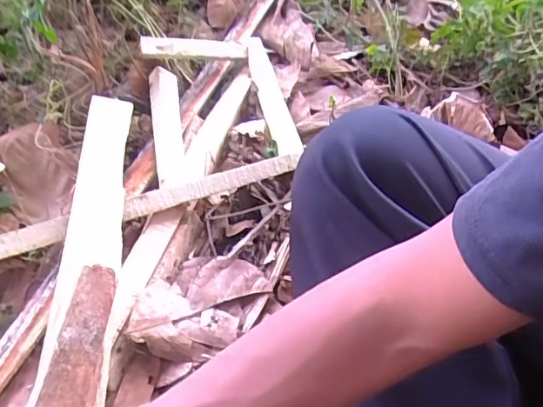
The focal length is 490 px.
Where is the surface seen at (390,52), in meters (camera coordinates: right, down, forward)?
(0.170, -0.216, 0.708)

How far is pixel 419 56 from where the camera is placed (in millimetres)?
732

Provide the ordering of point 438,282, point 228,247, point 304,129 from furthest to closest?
point 304,129
point 228,247
point 438,282

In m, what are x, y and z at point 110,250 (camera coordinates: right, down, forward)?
(-0.164, 0.048, 0.505)

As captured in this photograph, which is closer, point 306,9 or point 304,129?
point 304,129

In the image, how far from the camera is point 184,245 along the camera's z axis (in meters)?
0.57

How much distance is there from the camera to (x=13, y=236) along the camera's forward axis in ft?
1.70

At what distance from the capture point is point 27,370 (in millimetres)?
493

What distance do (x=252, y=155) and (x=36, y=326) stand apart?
306 mm

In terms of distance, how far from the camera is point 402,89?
27.04 inches

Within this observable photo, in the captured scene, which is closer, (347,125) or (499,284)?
(499,284)

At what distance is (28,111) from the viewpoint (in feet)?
2.12

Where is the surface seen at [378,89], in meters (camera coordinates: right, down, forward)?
(0.142, -0.152, 0.656)

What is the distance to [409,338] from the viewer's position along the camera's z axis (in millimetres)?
270

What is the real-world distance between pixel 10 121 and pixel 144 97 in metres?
0.17

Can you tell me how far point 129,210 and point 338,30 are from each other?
0.42m

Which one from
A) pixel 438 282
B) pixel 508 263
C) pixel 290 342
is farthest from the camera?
pixel 290 342

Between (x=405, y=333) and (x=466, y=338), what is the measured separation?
0.103 feet

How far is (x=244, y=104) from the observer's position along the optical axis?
67.9 cm

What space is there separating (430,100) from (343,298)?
0.52 metres

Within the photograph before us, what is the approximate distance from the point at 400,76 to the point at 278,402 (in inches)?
20.98

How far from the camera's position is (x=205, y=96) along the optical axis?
0.69 metres

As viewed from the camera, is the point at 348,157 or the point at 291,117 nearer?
the point at 348,157
